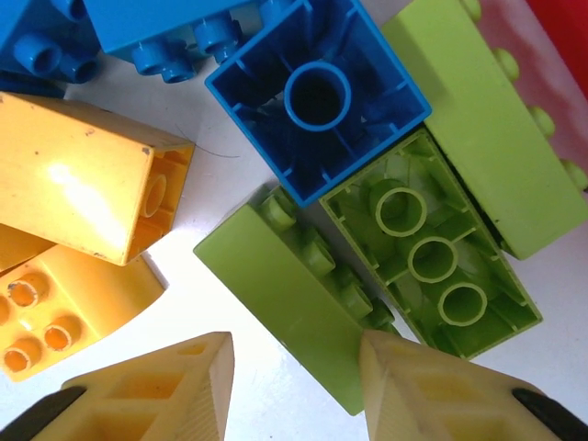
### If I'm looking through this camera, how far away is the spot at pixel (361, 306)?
9.3 cm.

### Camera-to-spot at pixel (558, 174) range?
8.1 cm.

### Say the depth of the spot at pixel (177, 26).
7.7 cm.

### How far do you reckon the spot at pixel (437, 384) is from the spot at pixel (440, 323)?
4.7 cm.

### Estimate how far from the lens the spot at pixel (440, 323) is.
11.6 cm.

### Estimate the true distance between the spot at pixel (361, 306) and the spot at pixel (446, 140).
4.5 cm.

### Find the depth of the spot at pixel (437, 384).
7.3 cm.

